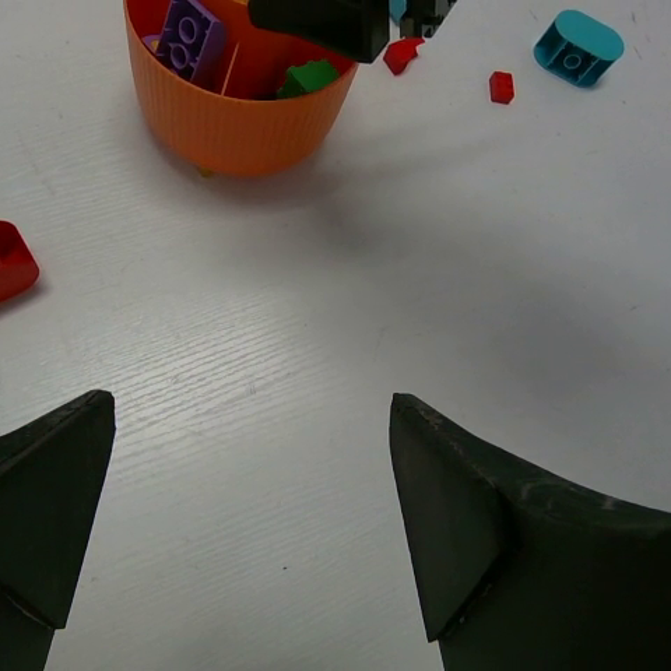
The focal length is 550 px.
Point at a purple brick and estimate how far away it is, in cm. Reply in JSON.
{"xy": [193, 35], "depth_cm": 31.2}
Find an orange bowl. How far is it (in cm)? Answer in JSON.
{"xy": [228, 133], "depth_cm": 32.8}
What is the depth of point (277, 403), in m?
0.354
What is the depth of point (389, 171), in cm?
42.1
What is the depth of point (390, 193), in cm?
41.5
